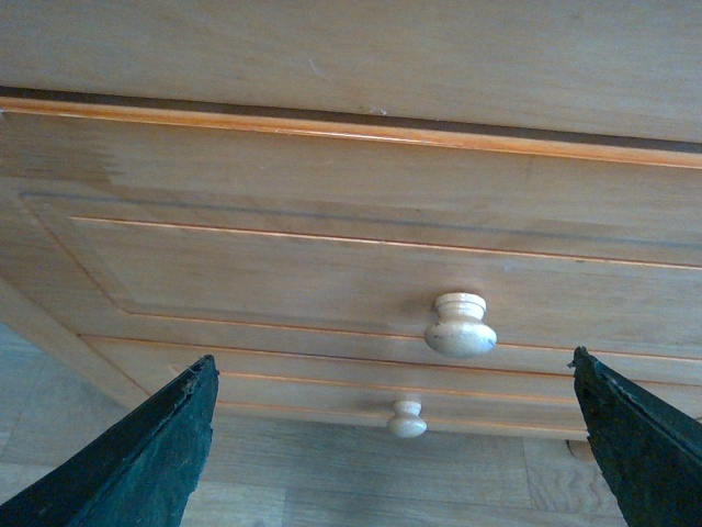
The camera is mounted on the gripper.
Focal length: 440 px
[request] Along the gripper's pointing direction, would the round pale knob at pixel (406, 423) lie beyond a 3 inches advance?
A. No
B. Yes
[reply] B. Yes
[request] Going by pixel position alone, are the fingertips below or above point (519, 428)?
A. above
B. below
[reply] A. above
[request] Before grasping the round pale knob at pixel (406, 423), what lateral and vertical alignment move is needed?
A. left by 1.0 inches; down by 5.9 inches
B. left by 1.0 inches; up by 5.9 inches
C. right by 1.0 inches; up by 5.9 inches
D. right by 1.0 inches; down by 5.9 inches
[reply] D. right by 1.0 inches; down by 5.9 inches
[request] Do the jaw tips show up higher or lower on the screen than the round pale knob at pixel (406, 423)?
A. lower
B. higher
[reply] B. higher
